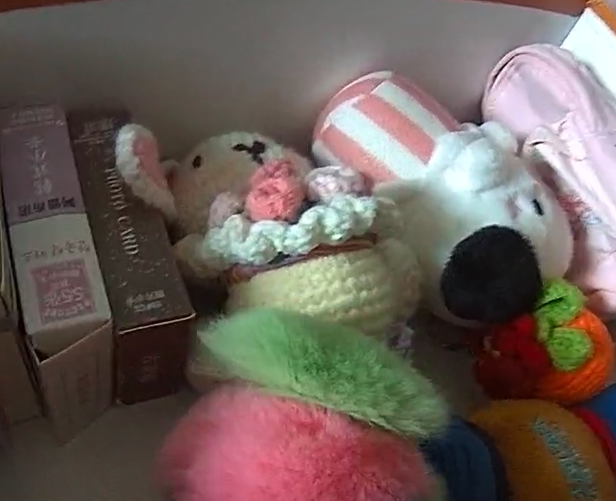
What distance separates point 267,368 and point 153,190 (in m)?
0.090

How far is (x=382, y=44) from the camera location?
0.797 ft

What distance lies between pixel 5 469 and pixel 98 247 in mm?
82

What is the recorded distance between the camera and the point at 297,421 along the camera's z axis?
0.389 ft

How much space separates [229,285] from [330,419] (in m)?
0.079

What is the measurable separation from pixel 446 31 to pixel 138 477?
20.7 cm

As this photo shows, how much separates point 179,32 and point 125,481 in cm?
15.2

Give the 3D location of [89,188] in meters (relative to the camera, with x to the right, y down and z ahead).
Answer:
(-0.069, -0.021, 0.197)

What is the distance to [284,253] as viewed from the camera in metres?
0.179

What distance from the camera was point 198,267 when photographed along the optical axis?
193mm

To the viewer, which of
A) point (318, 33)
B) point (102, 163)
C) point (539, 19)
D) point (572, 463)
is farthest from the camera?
point (539, 19)

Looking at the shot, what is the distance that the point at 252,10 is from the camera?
20.9cm

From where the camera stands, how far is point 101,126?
213 millimetres

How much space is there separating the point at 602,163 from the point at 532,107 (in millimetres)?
45

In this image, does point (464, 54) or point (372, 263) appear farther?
point (464, 54)

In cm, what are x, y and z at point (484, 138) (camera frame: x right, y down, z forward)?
(6.5, -4.3, 23.1)

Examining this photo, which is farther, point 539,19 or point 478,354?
point 539,19

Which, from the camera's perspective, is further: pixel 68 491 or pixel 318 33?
pixel 318 33

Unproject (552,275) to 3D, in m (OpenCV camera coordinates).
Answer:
(0.092, 0.007, 0.231)

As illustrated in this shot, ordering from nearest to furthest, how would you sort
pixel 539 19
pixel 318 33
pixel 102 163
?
pixel 102 163, pixel 318 33, pixel 539 19

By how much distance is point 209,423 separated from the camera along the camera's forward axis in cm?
12.3

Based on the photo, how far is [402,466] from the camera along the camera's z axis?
0.387 ft

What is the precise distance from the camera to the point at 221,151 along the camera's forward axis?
9.09 inches
